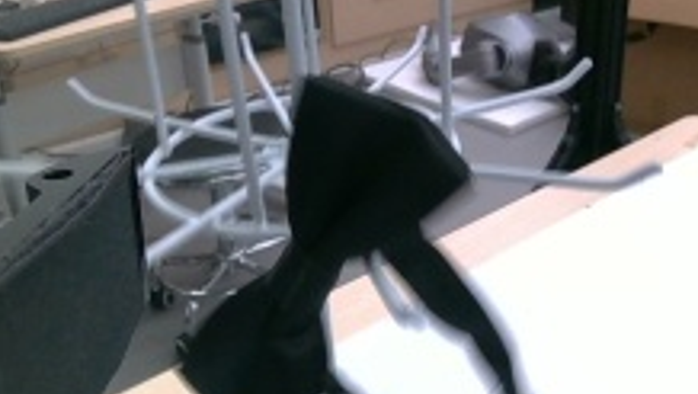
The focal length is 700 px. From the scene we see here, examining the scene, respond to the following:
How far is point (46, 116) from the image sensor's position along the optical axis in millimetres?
1726

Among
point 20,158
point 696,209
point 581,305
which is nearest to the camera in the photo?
point 581,305

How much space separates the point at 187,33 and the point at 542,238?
159.6 cm

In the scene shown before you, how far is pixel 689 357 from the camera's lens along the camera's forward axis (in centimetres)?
41.9

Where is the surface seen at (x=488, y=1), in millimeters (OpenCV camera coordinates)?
(713, -999, 3476)

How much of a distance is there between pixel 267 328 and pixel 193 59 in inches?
72.00

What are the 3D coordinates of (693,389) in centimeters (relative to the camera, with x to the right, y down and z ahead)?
(19.6, 10.9, 39.6)

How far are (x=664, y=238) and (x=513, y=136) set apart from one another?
2.014m

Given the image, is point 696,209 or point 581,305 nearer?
point 581,305

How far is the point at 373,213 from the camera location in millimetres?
201

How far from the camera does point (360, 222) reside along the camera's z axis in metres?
0.203

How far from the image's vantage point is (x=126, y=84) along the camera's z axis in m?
1.879

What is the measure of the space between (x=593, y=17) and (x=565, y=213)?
104.4cm

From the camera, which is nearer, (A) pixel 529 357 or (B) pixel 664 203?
(A) pixel 529 357

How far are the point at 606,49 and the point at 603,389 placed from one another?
49.40 inches

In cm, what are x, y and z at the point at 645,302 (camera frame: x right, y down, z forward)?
(20.0, 7.1, 46.8)

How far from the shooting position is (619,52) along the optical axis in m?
1.523

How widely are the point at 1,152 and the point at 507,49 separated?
1.683 metres

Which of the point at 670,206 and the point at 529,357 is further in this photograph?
the point at 670,206

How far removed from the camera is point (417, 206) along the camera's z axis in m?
0.197

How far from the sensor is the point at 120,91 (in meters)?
1.880

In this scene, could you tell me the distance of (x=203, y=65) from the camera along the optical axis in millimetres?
1978

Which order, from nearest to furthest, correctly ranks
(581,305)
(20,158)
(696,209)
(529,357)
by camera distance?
(529,357)
(581,305)
(696,209)
(20,158)
